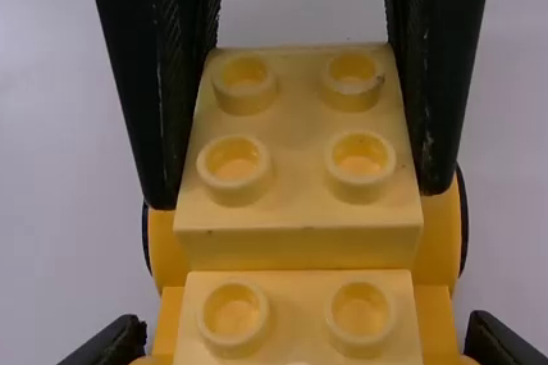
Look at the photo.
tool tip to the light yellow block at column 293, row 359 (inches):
1.4
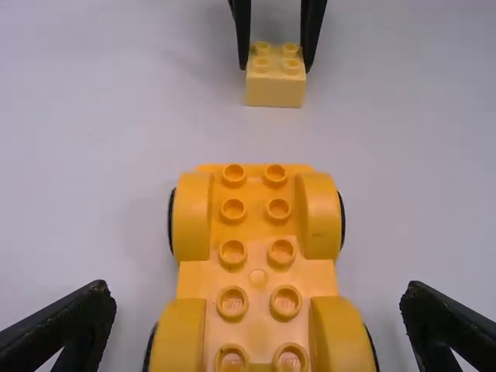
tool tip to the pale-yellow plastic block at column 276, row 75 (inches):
4.7
